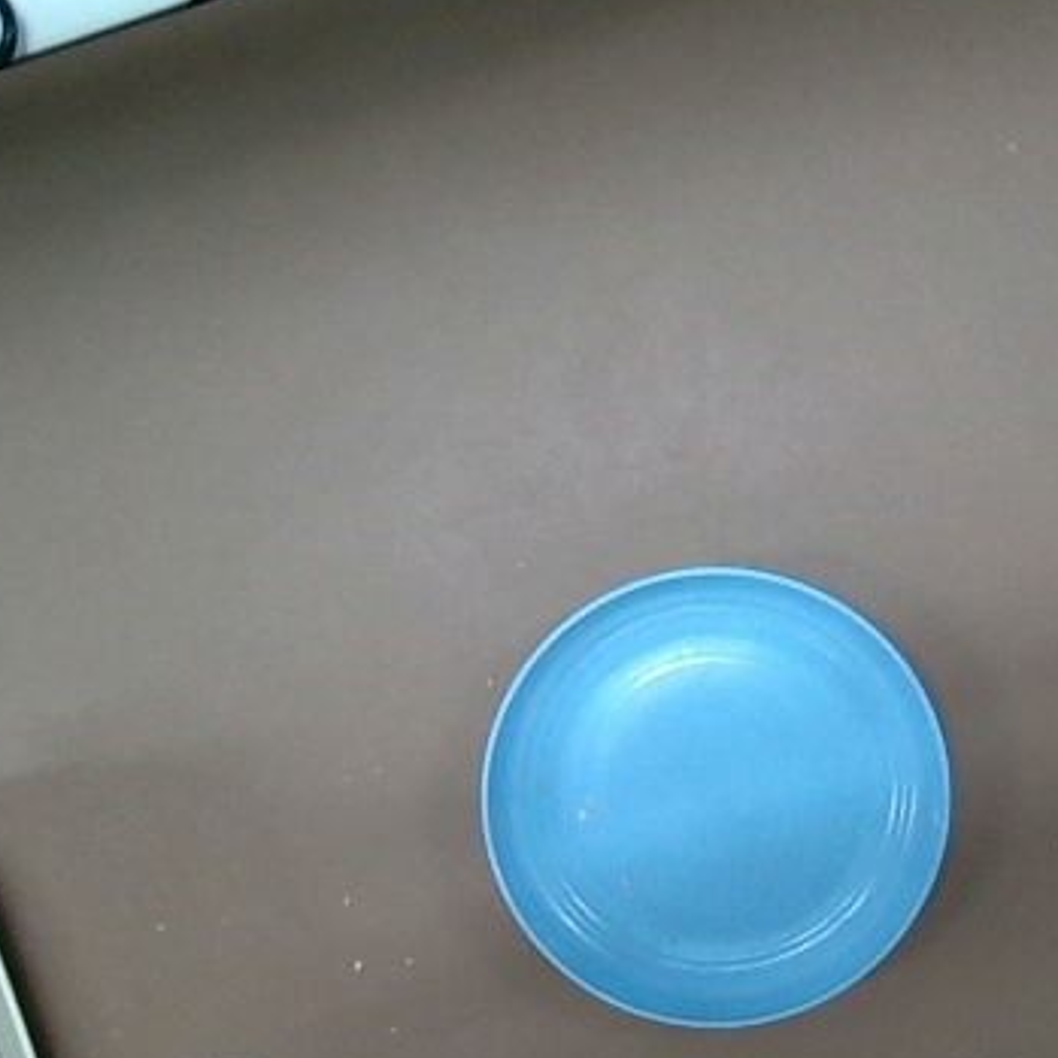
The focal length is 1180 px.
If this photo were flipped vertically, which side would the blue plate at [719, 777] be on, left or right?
right
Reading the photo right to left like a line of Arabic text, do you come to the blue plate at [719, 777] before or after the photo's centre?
before
